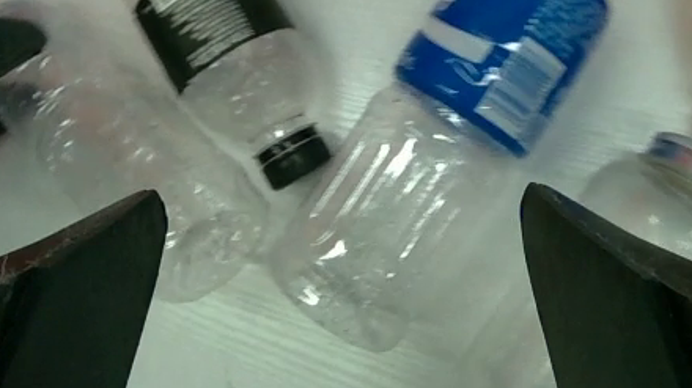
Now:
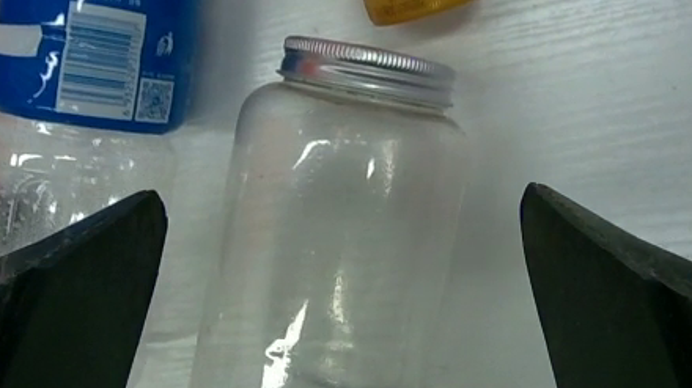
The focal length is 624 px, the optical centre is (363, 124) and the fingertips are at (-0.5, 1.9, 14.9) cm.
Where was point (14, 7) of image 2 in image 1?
[472, 20]
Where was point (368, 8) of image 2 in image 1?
out of view
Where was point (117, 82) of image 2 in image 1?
[524, 108]
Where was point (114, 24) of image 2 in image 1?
[544, 65]
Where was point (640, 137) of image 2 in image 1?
out of view
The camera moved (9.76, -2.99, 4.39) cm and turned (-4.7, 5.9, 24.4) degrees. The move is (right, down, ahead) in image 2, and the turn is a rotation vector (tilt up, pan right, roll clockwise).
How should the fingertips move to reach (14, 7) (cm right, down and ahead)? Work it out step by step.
Same point in image 1: (472, 20)
Lens distortion: small
Without the rotation = (472, 20) rotated by (4.7, -5.9, -24.4) degrees = (346, -54)
Parallax in x = 346 − 14 = 332 px
Pixels from centre = 346 − 363 = -17 px
Depth = (focal length × move right − pixels from centre × move ahead) ÷ parallax = (624 × 9.76 − (-17) × 4.39) ÷ 332 = (6090.24 − (-74.63)) ÷ 332 = 6164.87 ÷ 332 = 18.6 cm
Right of the camera = (x − centre x) × depth ÷ focal length = (14 − 363) × 18.6 ÷ 624 = -10.4 cm
Down from the camera = (y − centre y) × depth ÷ focal length = (7 − 124) × 18.6 ÷ 624 = -3.5 cm
Offset = (right, down, depth) − fingertips = (-10.4, -3.5, 18.6) − (-0.5, 1.9, 14.9) = (-9.9, -5.4, 3.7) cm
Would the fingertips close on that exact spot? no
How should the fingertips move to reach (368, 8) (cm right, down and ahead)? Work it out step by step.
Same point in image 1: out of view, so can't triangulate
Depth by eye ≈ 20.0 cm
Right of the camera = (x − centre x) × depth ÷ focal length = (368 − 363) × 20.0 ÷ 624 = 0.2 cm
Down from the camera = (y − centre y) × depth ÷ focal length = (8 − 124) × 20.0 ÷ 624 = -3.7 cm
Offset = (right, down, depth) − fingertips = (0.2, -3.7, 20.0) − (-0.5, 1.9, 14.9) = (0.7, -5.6, 5.1) cm
Would the fingertips close on that exact spot? no
